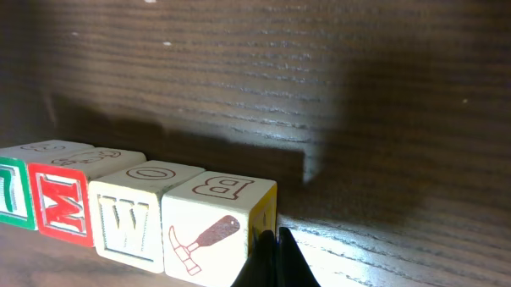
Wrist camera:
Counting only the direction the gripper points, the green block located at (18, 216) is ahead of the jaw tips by two centimetres.
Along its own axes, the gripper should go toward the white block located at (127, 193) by five centimetres to the left and two centimetres up.
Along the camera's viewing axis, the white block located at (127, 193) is nine centimetres out.
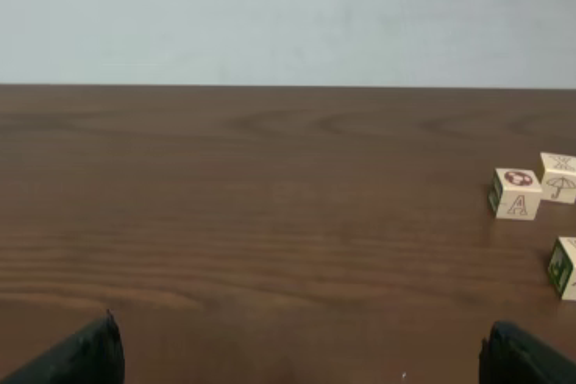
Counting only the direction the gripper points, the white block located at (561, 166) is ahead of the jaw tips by thirty centimetres.
